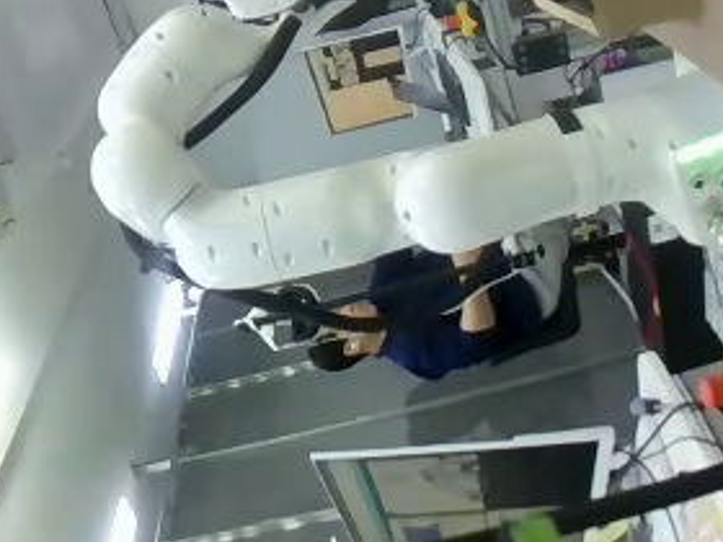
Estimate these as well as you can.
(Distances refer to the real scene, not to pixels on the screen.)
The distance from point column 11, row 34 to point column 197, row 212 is 10.9 feet.
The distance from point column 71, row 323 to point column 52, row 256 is 1.0 feet.
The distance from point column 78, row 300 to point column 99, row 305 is 0.6 feet.
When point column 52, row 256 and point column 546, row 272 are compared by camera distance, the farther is point column 52, row 256.
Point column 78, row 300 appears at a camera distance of 12.2 feet.
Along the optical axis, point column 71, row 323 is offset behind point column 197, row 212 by 8.6 feet.
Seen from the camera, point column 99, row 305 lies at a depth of 12.8 feet.
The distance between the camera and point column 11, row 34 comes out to 12.6 feet.
